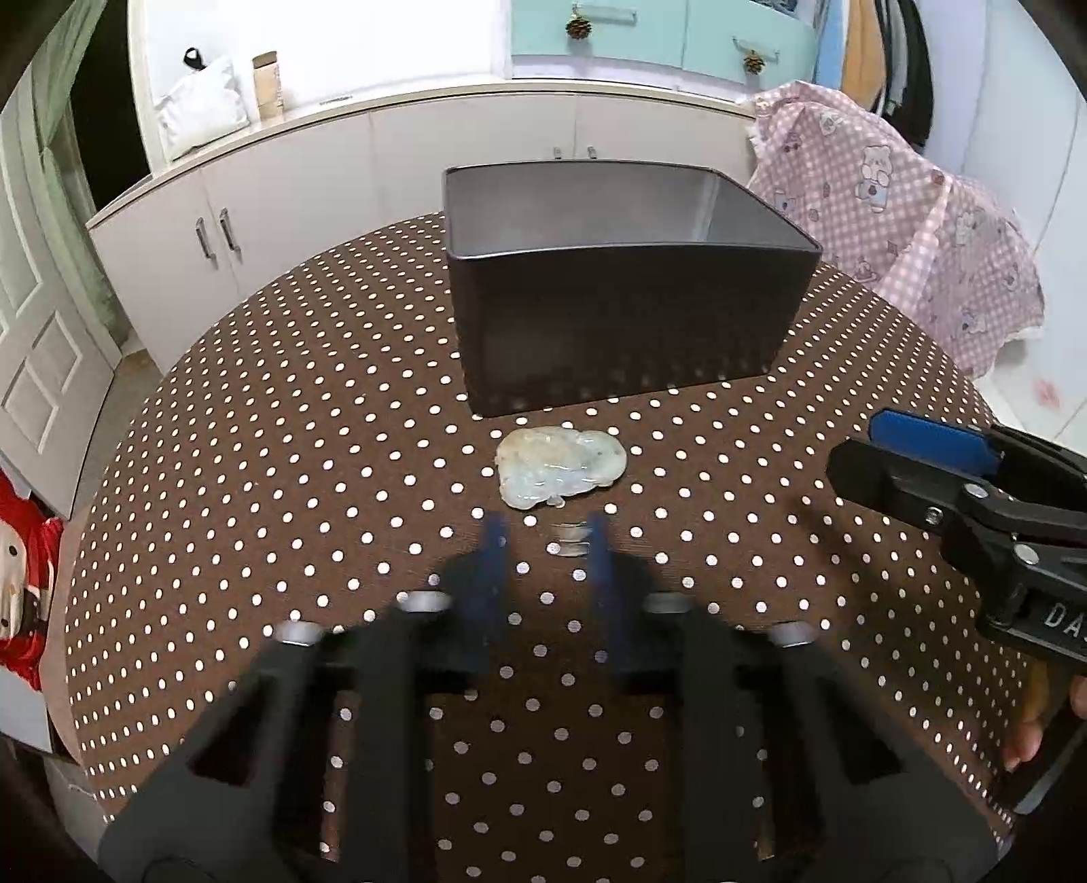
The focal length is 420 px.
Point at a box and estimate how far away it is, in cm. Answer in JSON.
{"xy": [598, 277], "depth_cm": 12.1}
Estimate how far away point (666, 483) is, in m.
0.141
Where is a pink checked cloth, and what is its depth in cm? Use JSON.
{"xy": [821, 173], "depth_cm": 60.3}
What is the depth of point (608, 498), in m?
0.137
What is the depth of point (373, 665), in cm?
6.2
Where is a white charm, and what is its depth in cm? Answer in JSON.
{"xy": [545, 464], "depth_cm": 13.6}
